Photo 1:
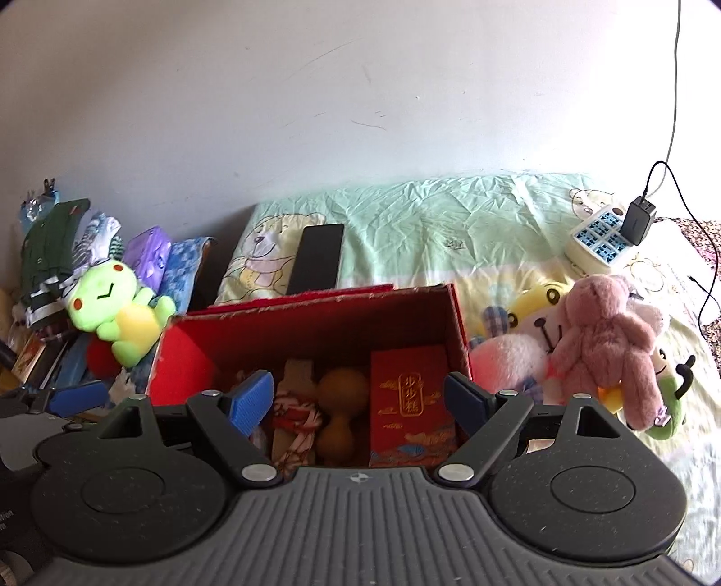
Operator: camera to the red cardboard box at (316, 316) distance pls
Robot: 31.8 centimeters
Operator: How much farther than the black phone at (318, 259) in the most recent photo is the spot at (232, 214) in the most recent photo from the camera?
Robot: 18.7 centimeters
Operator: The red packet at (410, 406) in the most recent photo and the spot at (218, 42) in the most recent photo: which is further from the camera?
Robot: The spot at (218, 42) in the most recent photo
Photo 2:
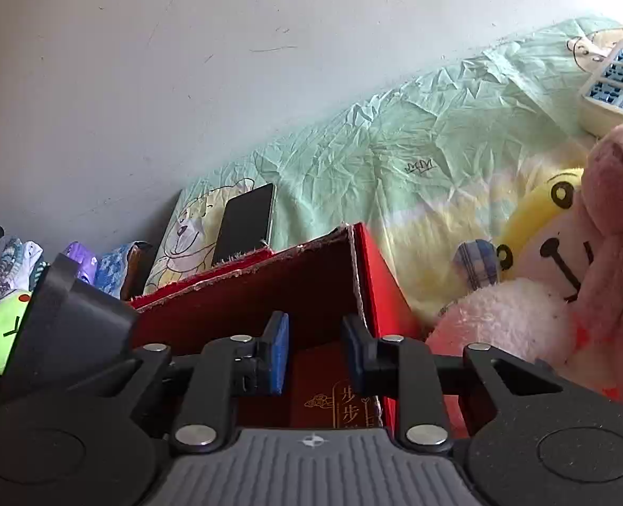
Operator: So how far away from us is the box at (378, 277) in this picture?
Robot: 18.7 centimeters
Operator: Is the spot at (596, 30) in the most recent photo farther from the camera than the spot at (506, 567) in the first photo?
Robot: Yes
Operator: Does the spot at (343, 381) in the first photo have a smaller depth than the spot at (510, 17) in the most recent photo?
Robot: Yes
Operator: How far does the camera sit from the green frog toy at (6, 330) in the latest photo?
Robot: 41.0 centimeters
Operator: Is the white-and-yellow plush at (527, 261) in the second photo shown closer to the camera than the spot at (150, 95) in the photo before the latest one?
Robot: Yes
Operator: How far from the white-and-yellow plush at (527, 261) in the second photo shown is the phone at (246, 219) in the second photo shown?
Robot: 33.4 centimeters
